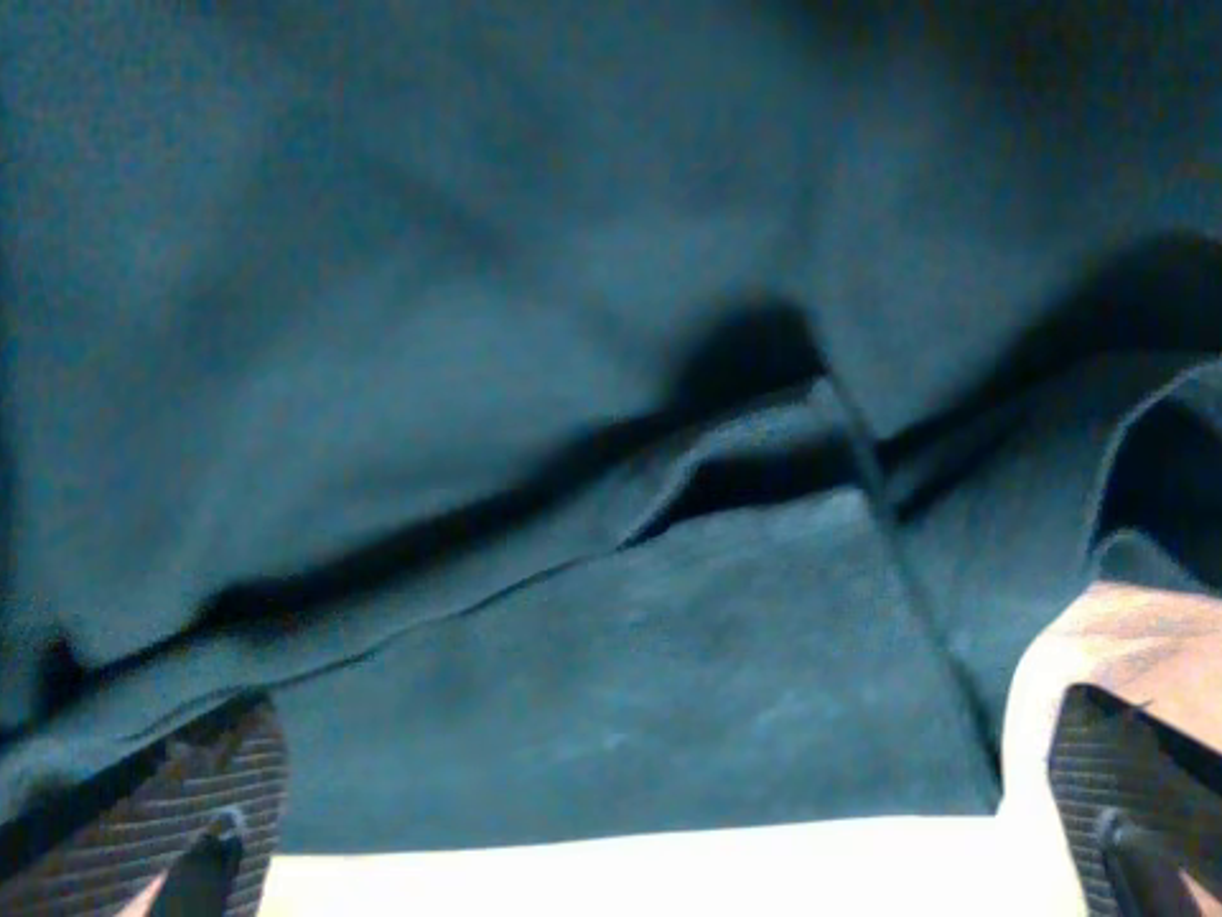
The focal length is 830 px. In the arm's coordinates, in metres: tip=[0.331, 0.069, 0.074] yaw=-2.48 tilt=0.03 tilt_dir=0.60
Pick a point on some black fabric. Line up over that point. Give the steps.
Black fabric: pixel (553, 380)
Going straight down, the gripper lands at: (677, 468)
Gap right in the picture ≈ -0.026 m
Gap up in the picture ≈ 0.015 m
Picture right, in the arm's axes = (cos(yaw), sin(yaw)) = (cos(-2.48), sin(-2.48)) = (-0.789, -0.614)
Picture up, in the arm's axes = (-sin(yaw), cos(yaw)) = (0.614, -0.789)
Move = gap right × picture right + gap up × picture up = -0.026 × (-0.789, -0.614) + 0.015 × (0.614, -0.789) = (0.030, 0.004) m
Target = tip + move = (0.331, 0.069) + (0.030, 0.004) = (0.361, 0.073) m
Length of the move = √(0.030² + 0.004²) = 0.030 m
Lined up before moving (within 0.02 m)? 0.030 ≥ 0.02, so no
